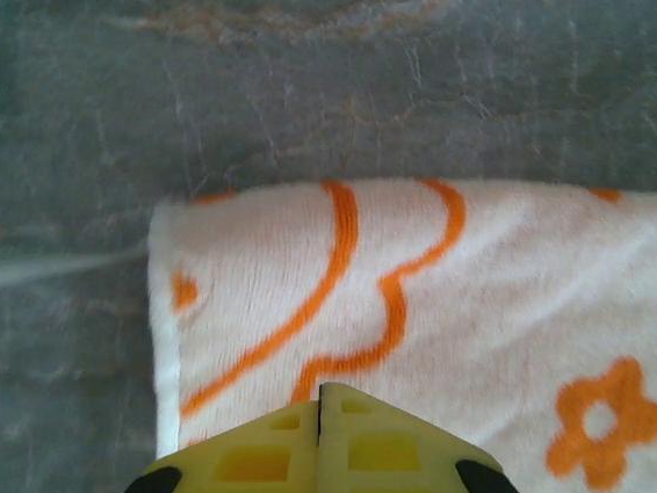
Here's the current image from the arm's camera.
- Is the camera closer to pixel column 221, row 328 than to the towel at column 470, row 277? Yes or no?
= Yes
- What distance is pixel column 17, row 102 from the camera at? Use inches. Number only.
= 4.6
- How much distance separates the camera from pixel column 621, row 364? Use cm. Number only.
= 16.6
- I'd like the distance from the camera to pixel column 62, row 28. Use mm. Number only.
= 116
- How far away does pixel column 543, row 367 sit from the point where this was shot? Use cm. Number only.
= 15.8
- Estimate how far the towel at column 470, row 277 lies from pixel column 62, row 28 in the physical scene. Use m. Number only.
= 0.136
